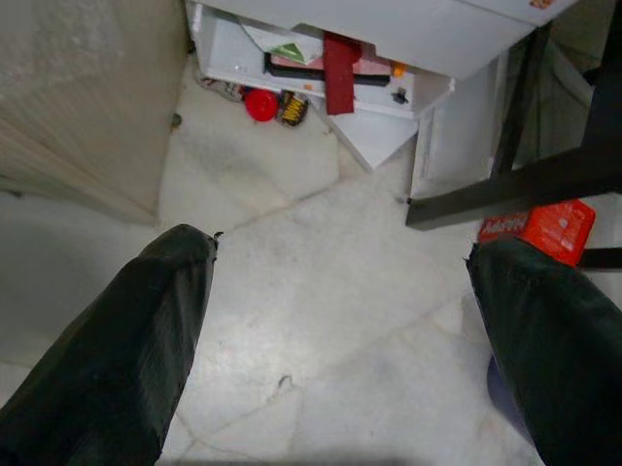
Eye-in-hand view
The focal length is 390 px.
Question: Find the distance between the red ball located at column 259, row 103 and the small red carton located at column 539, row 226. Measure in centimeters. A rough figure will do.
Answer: 51 cm

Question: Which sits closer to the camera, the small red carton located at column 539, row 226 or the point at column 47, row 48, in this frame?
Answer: the point at column 47, row 48

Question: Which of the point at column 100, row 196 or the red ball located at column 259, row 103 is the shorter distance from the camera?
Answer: the point at column 100, row 196

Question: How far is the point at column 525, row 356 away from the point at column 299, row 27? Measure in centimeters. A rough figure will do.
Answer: 63 cm

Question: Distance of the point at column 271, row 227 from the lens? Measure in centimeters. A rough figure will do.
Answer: 67 cm

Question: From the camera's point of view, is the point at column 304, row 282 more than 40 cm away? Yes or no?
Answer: yes

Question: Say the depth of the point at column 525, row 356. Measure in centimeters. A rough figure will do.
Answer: 8 cm

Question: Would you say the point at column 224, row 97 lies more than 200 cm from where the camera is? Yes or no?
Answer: no

